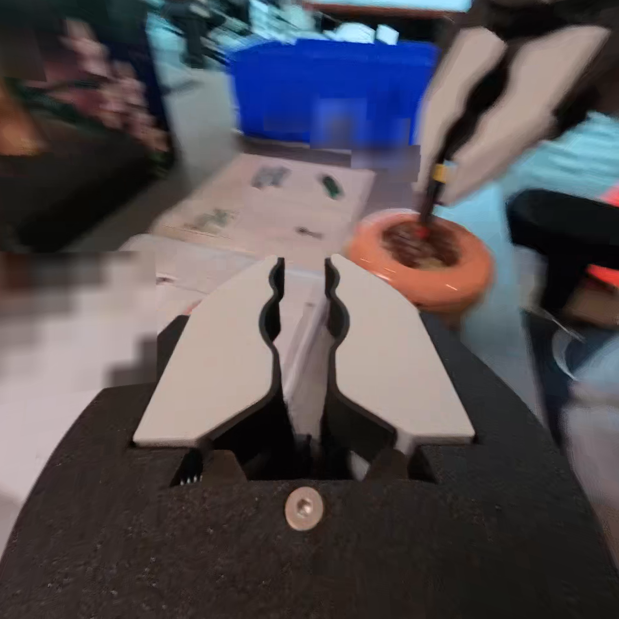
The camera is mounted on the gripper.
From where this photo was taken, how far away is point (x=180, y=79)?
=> 66.9 centimeters
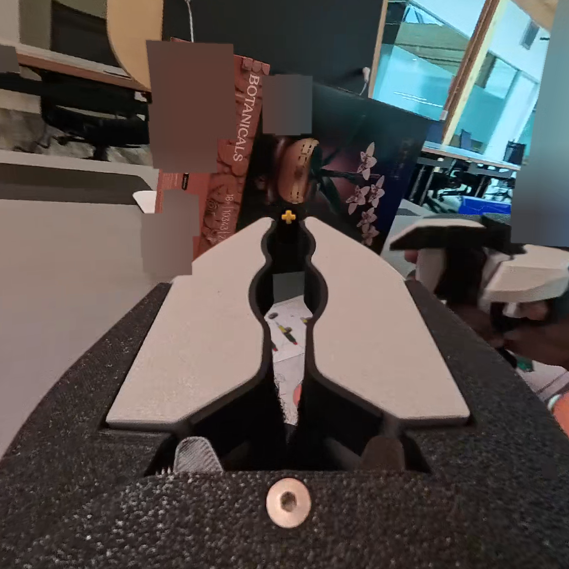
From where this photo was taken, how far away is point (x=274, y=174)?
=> 32.0 centimeters
